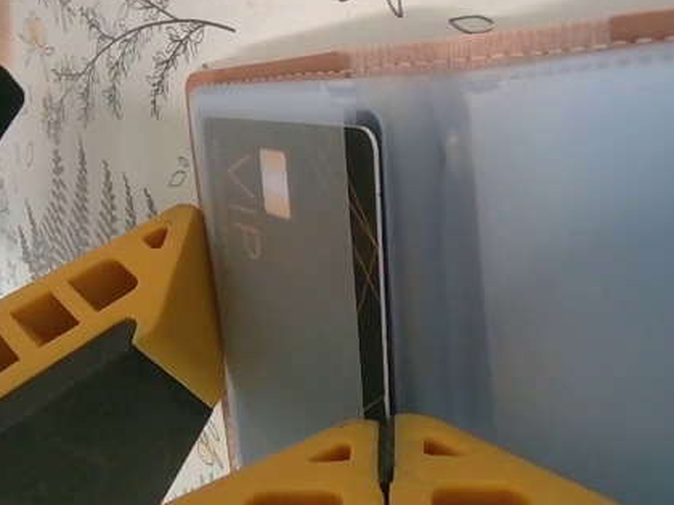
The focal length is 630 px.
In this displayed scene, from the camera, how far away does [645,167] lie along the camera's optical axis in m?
0.073

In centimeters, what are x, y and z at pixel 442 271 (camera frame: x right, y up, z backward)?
(1.6, -0.3, -9.3)

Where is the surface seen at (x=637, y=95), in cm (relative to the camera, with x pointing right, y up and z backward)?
(3.6, 1.9, -7.2)

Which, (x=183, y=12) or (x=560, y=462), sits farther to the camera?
(x=183, y=12)

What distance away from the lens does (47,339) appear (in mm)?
120

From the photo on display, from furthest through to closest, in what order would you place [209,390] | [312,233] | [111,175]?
[111,175] → [209,390] → [312,233]

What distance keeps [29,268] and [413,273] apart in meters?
0.222

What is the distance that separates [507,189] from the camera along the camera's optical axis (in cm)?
8.6

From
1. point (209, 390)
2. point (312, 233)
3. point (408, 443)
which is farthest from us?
point (209, 390)

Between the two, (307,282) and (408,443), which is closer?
(408,443)

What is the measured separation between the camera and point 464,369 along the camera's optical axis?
0.311 feet

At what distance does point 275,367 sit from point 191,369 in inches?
0.63

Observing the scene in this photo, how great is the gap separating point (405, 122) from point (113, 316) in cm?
6.2

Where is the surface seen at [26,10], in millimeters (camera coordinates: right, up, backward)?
(-105, 82, -216)

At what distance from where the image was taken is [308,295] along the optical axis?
110 mm

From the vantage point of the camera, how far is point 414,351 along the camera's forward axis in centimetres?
9.7

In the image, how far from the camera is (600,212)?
78 mm

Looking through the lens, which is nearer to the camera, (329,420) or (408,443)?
(408,443)

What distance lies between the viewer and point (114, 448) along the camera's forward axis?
0.391ft

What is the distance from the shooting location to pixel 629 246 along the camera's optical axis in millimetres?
77

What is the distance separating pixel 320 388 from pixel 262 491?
0.132 feet

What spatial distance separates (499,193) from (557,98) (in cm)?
1.5

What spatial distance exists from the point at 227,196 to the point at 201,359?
0.033 meters
